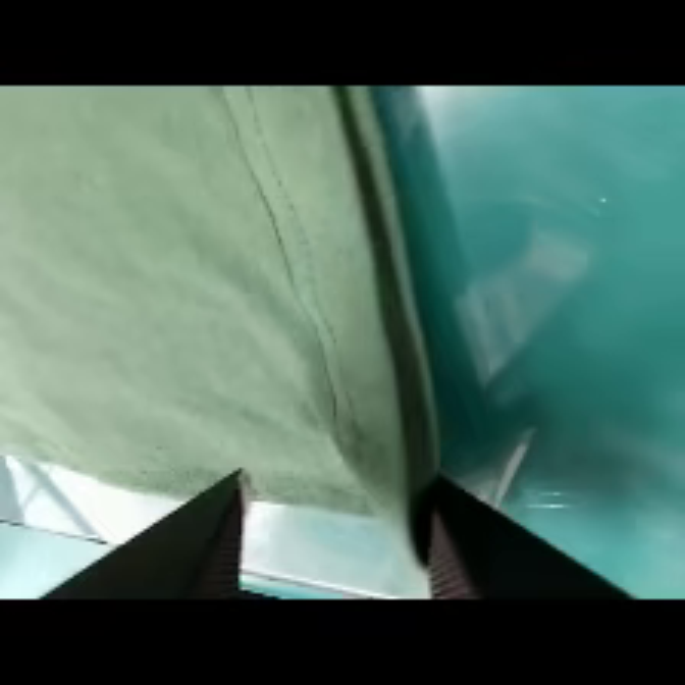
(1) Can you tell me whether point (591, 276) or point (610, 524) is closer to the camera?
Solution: point (591, 276)
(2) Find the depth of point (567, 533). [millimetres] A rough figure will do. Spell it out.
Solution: one hundred sixty millimetres
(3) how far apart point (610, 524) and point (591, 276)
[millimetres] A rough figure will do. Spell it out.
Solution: sixty-five millimetres
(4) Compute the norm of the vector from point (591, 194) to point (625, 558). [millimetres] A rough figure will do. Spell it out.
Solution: ninety-one millimetres
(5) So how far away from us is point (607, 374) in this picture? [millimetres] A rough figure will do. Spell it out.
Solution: one hundred twenty-six millimetres
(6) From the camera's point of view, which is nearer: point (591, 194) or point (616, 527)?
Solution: point (591, 194)
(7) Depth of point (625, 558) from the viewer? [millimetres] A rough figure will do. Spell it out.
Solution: one hundred fifty-seven millimetres
